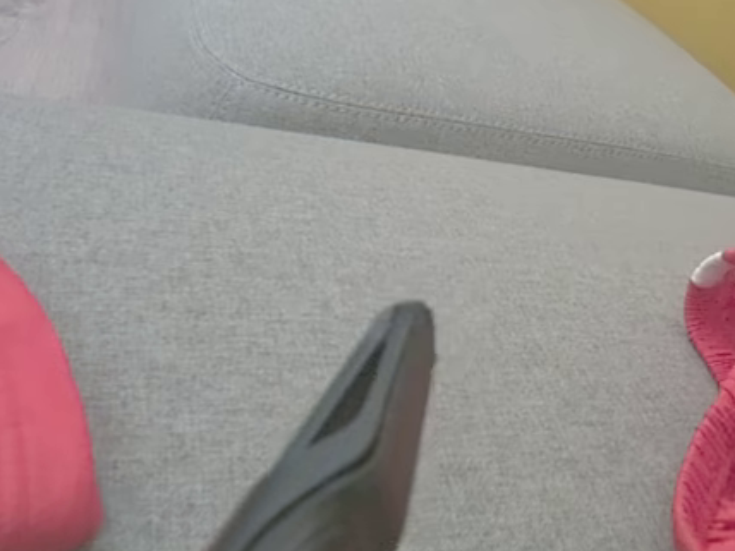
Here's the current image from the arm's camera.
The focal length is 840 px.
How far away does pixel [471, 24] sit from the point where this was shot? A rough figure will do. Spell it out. sixty-eight centimetres
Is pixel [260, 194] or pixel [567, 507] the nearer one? pixel [567, 507]
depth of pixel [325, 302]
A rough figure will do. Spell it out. twenty-eight centimetres
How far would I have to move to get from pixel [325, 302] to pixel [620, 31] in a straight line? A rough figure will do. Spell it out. sixty-eight centimetres
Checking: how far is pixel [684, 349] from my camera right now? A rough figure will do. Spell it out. twenty-nine centimetres
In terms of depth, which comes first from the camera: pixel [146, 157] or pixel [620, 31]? pixel [146, 157]
